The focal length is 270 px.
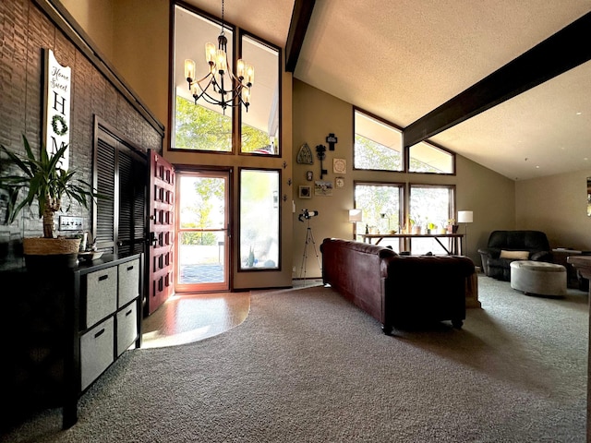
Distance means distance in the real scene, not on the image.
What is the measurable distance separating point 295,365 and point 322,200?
3650 mm

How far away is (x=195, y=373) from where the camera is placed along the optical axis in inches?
74.8

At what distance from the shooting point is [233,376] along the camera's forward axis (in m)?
1.86

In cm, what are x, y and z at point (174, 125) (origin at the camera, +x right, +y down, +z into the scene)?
(-191, -153, 427)

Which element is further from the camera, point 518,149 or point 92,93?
point 518,149

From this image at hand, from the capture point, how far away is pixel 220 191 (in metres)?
4.42

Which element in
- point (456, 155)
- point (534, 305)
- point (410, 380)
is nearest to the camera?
point (410, 380)

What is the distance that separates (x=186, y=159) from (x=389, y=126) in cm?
415

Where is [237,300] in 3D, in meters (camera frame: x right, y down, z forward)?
(-0.82, 1.12, 3.83)

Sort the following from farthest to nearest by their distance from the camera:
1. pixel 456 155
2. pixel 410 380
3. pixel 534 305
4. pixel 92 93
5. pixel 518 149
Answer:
pixel 456 155 → pixel 518 149 → pixel 534 305 → pixel 92 93 → pixel 410 380

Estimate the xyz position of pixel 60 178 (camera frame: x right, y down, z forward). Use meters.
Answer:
(-1.30, -0.24, 1.50)

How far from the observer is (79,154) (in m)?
2.04

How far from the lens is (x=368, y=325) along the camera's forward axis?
2.80 meters

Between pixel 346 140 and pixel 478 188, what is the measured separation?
3.37 metres

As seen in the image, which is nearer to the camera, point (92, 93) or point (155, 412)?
point (155, 412)

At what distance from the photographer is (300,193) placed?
5137mm

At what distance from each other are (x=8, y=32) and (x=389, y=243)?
5.72m

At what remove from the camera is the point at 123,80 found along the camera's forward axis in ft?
8.55

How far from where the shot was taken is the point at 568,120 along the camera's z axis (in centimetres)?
401

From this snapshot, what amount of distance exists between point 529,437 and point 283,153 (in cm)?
414

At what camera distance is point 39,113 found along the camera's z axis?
1.61 meters

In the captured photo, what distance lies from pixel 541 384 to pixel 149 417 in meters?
2.42

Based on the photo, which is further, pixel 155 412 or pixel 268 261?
pixel 268 261
